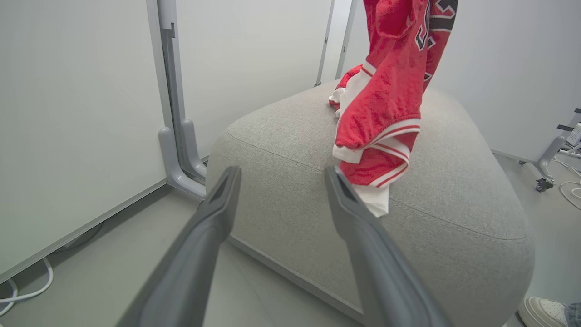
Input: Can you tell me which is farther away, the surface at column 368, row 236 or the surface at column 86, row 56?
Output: The surface at column 86, row 56.
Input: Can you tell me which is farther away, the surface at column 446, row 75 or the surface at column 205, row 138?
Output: The surface at column 446, row 75.
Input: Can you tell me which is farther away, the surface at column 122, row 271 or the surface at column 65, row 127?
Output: The surface at column 122, row 271.
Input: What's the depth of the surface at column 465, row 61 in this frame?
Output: 1044 millimeters.
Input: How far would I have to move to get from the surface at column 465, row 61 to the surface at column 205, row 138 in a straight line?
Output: 1237 millimeters.
